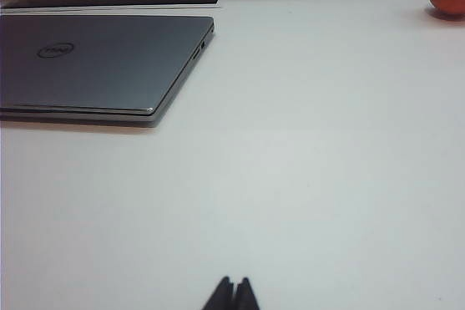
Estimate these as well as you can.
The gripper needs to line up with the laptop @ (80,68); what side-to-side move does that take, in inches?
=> 7.9 inches to the left
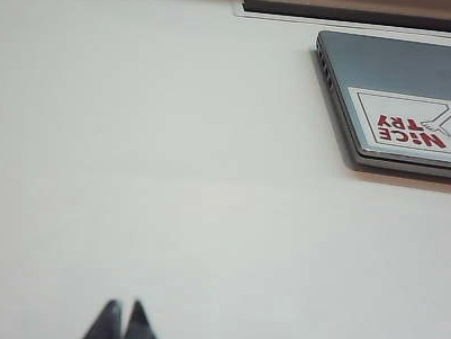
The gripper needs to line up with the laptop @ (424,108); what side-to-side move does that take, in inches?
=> 8.6 inches to the right
